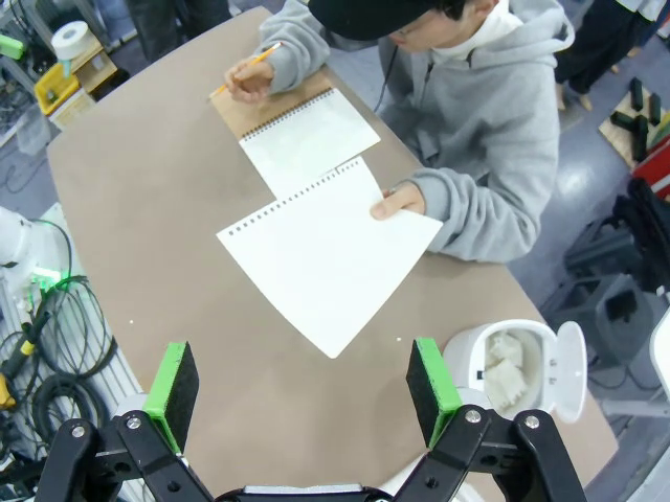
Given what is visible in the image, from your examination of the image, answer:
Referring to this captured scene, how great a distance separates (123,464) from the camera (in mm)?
87

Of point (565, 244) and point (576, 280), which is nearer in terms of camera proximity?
point (576, 280)

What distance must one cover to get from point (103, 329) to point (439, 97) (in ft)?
2.670

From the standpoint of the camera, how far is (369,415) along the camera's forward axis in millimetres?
528

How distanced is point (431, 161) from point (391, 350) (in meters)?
0.441

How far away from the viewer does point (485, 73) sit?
1.637 feet

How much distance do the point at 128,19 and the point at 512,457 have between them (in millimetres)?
2816

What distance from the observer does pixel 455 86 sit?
562 millimetres

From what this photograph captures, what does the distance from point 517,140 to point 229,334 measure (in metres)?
0.528

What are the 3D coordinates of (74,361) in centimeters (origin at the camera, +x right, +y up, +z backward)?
(-57.1, -22.4, -68.0)

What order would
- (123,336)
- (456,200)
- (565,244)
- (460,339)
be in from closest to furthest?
(456,200)
(460,339)
(123,336)
(565,244)

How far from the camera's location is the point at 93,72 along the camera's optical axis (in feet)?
5.151

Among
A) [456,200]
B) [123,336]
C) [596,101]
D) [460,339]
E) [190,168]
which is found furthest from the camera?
[596,101]

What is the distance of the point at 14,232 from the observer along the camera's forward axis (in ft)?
1.842

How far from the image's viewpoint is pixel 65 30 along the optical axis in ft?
4.369

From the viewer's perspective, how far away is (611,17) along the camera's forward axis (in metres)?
1.028

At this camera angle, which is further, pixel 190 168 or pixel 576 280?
pixel 576 280

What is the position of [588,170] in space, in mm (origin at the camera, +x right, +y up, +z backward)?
(1309, 457, -1619)

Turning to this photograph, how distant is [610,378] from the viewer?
4.339 feet

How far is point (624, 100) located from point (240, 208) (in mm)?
2401

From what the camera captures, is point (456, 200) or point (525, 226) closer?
point (456, 200)

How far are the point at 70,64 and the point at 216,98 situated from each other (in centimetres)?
148.8

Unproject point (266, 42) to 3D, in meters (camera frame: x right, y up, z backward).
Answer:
(-0.124, 0.397, -0.610)
